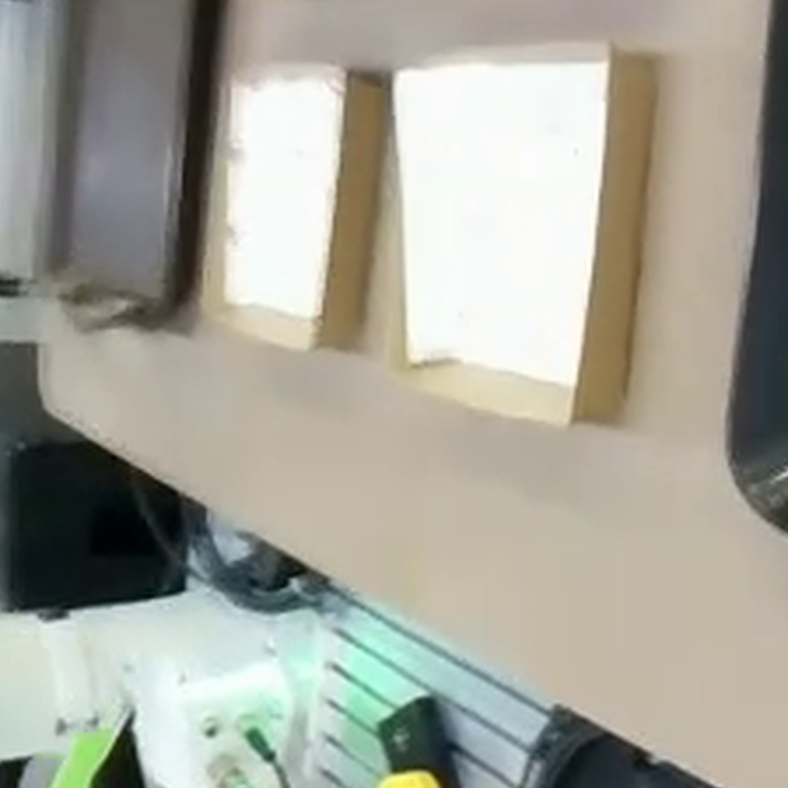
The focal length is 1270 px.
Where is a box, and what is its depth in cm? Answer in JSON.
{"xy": [302, 124], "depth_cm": 65.6}
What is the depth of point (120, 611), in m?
0.976
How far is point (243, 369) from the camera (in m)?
0.756
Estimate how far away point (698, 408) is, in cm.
46.2
